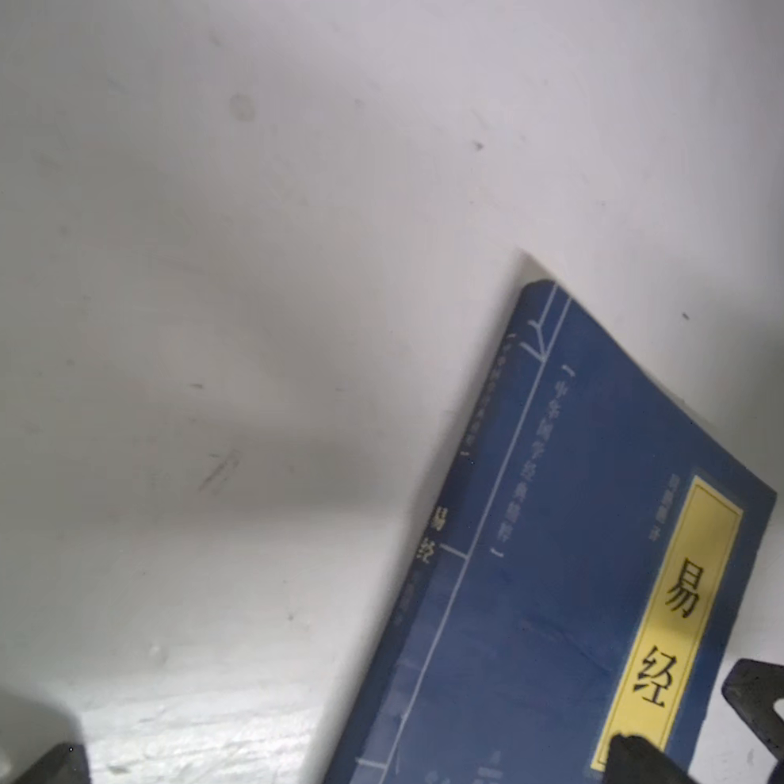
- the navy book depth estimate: 148mm
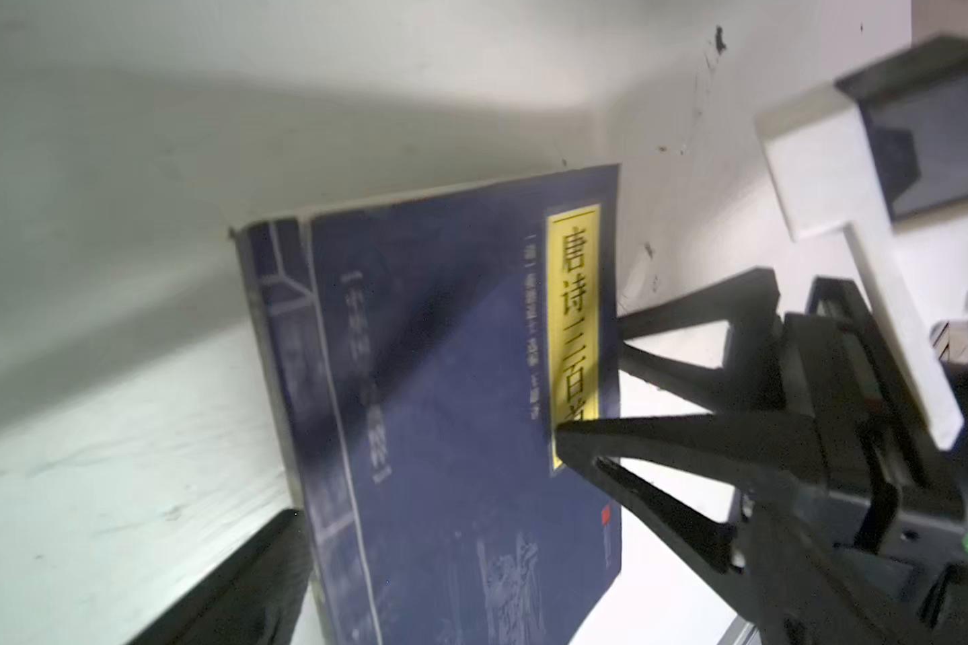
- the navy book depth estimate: 129mm
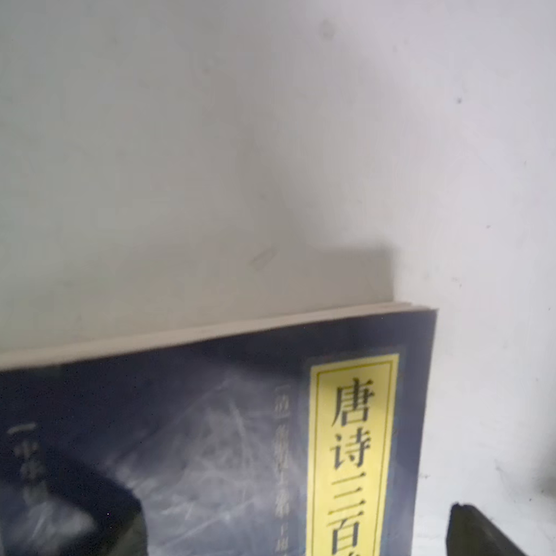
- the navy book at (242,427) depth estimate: 97mm
